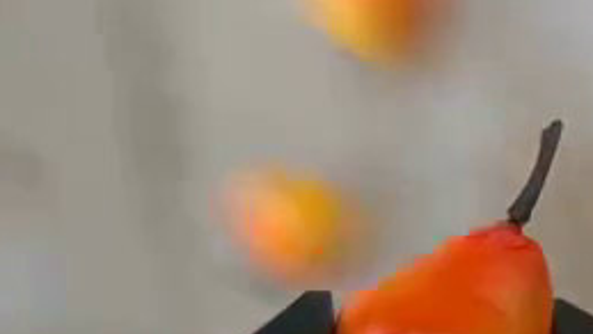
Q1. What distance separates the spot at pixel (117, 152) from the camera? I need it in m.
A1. about 0.255 m

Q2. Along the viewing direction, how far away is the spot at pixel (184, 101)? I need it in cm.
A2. about 24.5 cm

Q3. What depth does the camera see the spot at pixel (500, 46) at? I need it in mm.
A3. about 200 mm

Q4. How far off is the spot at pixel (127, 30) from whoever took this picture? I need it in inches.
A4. about 10.1 in

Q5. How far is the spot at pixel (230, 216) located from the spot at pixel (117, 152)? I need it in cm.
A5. about 4.8 cm

